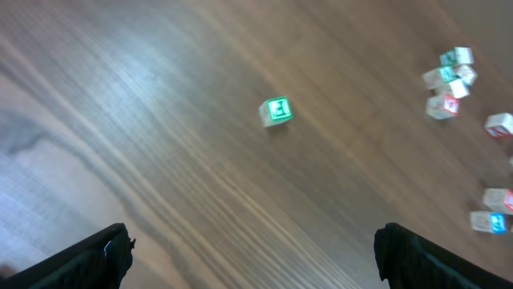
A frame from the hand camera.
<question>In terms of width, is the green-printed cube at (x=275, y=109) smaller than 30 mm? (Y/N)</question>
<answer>N.</answer>
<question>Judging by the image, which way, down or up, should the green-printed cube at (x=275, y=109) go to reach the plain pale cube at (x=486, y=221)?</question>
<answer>down</answer>
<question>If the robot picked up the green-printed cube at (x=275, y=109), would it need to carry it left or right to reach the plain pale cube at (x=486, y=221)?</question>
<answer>right</answer>
